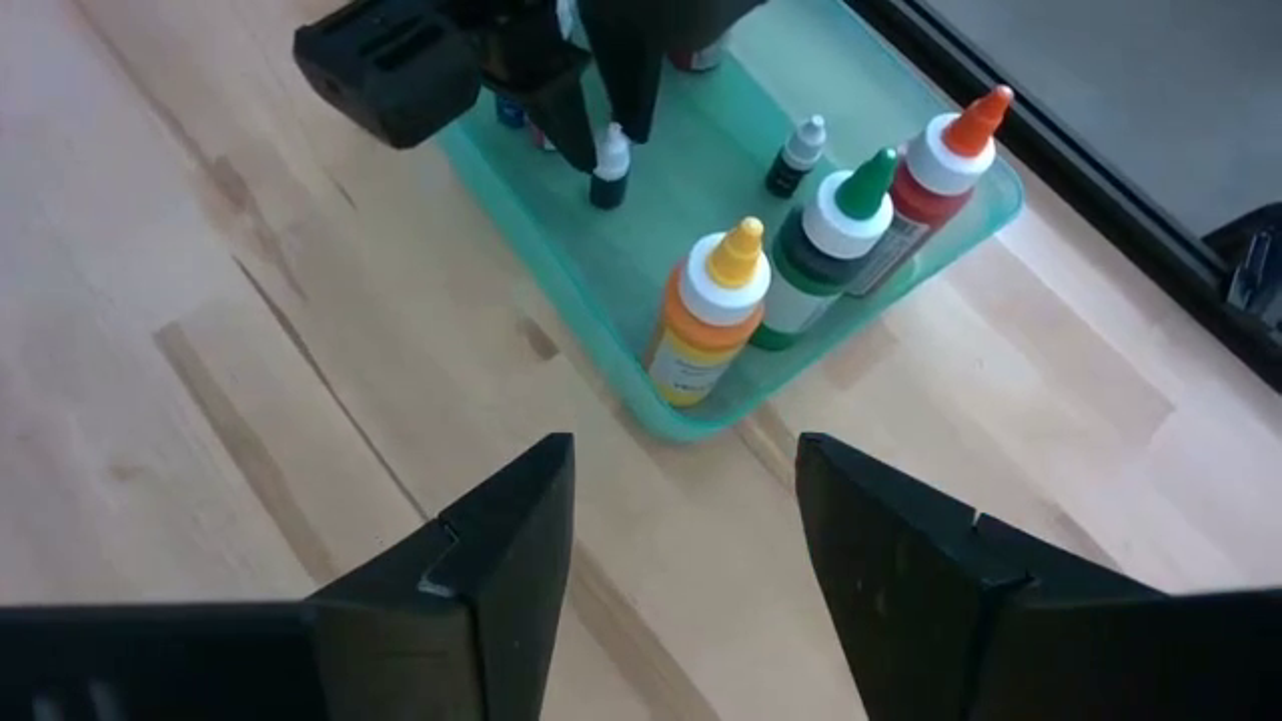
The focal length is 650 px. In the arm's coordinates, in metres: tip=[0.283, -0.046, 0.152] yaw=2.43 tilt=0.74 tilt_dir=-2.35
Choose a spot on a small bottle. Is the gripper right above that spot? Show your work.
Small bottle: pixel (718, 281)
Going straight down, the gripper lands at: (643, 558)
Offset right in the image ≈ 0.015 m
Offset up in the image ≈ 0.070 m
Image right, in the arm's axes = (cos(yaw), sin(yaw)) = (cos(2.43), sin(2.43)) = (-0.757, 0.653)
Image up, in the arm's axes = (-sin(yaw), cos(yaw)) = (-0.653, -0.757)
Move = offset right · image right + offset up · image up = 0.015 · (-0.757, 0.653) + 0.070 · (-0.653, -0.757) = (-0.057, -0.043) m
Target = tip + move = (0.283, -0.046) + (-0.057, -0.043) = (0.226, -0.089) m
Length of the move = √((-0.057)² + (-0.043)²) = 0.071 m
Lined up (within 0.02 m)? 0.071 ≥ 0.02, so no
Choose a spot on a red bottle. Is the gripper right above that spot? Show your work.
Red bottle: pixel (950, 157)
Going straight down, the gripper lands at: (643, 558)
Offset right in the image ≈ 0.097 m
Offset up in the image ≈ 0.122 m
Image right, in the arm's axes = (cos(yaw), sin(yaw)) = (cos(2.43), sin(2.43)) = (-0.757, 0.653)
Image up, in the arm's axes = (-sin(yaw), cos(yaw)) = (-0.653, -0.757)
Move = offset right · image right + offset up · image up = 0.097 · (-0.757, 0.653) + 0.122 · (-0.653, -0.757) = (-0.153, -0.029) m
Target = tip + move = (0.283, -0.046) + (-0.153, -0.029) = (0.130, -0.075) m
Length of the move = √((-0.153)² + (-0.029)²) = 0.156 m
Lined up (within 0.02 m)? 0.156 ≥ 0.02, so no
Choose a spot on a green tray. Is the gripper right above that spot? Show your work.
Green tray: pixel (808, 67)
Going straight down, the gripper lands at: (643, 558)
Offset right in the image ≈ 0.092 m
Offset up in the image ≈ 0.265 m
Image right, in the arm's axes = (cos(yaw), sin(yaw)) = (cos(2.43), sin(2.43)) = (-0.757, 0.653)
Image up, in the arm's axes = (-sin(yaw), cos(yaw)) = (-0.653, -0.757)
Move = offset right · image right + offset up · image up = 0.092 · (-0.757, 0.653) + 0.265 · (-0.653, -0.757) = (-0.243, -0.141) m
Target = tip + move = (0.283, -0.046) + (-0.243, -0.141) = (0.040, -0.187) m
Length of the move = √((-0.243)² + (-0.141)²) = 0.281 m
Lined up (within 0.02 m)? 0.281 ≥ 0.02, so no
